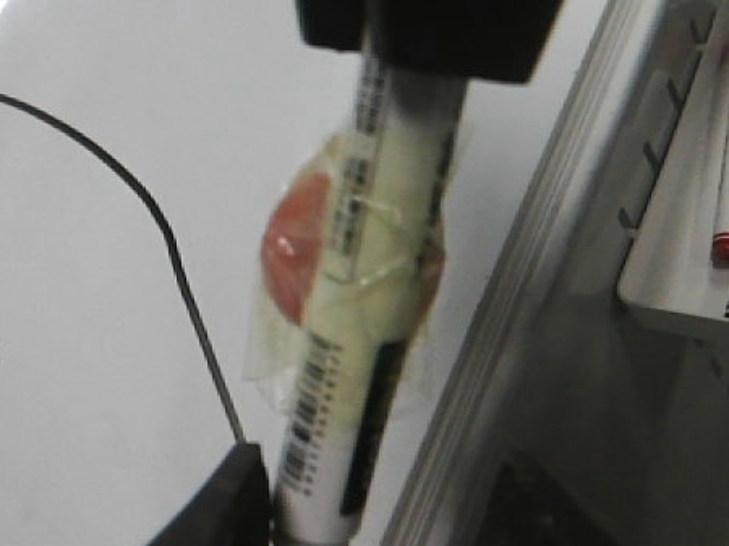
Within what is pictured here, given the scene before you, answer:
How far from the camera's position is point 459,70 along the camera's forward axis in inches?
3.47

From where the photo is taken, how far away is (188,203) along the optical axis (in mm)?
225

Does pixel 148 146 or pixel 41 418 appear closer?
pixel 41 418

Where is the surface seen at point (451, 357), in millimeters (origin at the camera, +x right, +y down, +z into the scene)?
(25, 24, 226)

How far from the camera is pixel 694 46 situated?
445 mm

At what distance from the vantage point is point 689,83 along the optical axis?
0.442 metres

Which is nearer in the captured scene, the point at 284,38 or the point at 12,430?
the point at 12,430

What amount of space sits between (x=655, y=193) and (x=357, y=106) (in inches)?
13.98

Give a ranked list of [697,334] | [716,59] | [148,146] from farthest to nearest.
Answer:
[716,59] > [697,334] > [148,146]

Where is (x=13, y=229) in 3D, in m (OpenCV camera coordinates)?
(-0.093, -0.012, 0.215)

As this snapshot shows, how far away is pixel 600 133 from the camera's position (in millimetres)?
249

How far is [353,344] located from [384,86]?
0.031 meters

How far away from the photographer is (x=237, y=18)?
24.0 cm

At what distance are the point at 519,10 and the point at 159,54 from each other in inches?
6.69

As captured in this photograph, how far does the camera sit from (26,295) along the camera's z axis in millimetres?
212

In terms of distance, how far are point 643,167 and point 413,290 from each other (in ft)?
1.146

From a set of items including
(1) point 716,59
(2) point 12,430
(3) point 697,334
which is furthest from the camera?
(1) point 716,59

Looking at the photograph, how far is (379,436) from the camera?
0.103 meters

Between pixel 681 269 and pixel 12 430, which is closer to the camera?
pixel 12 430

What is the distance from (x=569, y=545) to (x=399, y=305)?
33 millimetres

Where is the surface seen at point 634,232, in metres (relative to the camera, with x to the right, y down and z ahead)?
(0.138, -0.021, 0.407)

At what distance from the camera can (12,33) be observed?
0.747ft

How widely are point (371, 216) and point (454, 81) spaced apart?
0.059 feet
